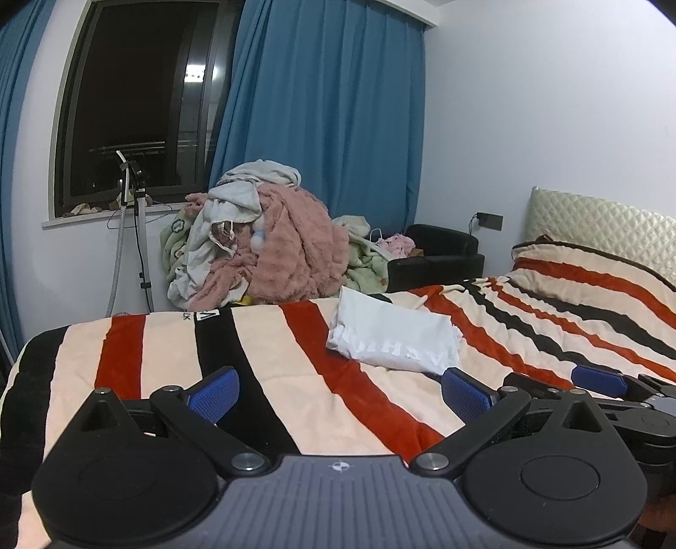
Operator: How far is point 590,341 from point 243,409 (m)?
Robot: About 0.98 m
Operator: What is the direct line distance between point 306,122 and point 417,393 (m)?
Robot: About 1.78 m
Operator: Determine whether point 407,92 is positioned farther from the camera than point 243,409. (yes/no)
Robot: Yes
Operator: Looking at this photo, would you say point 417,393 is nearer to the camera than point 388,62? (yes/no)
Robot: Yes
Operator: Is point 306,122 nearer to the point the photo was taken from than point 590,341? (yes/no)
Robot: No
Operator: Estimate how far from the lens point 220,86 is. Use m.
Robot: About 1.53 m
Operator: Distance from point 388,62 to point 220,86 (m)?
Robot: About 1.21 m
